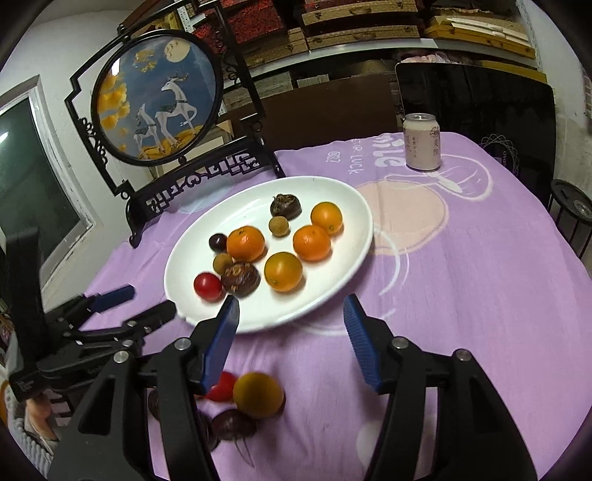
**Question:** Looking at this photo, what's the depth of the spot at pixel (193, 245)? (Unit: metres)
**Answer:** 0.305 metres

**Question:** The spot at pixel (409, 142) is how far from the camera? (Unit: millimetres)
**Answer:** 308 millimetres

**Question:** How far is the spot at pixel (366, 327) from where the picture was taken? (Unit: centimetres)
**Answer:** 8.8 centimetres

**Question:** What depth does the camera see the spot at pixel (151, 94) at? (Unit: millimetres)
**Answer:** 323 millimetres

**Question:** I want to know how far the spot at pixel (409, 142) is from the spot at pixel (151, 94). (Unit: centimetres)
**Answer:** 49.5 centimetres

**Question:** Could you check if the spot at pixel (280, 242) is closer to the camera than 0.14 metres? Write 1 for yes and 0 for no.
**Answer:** 0

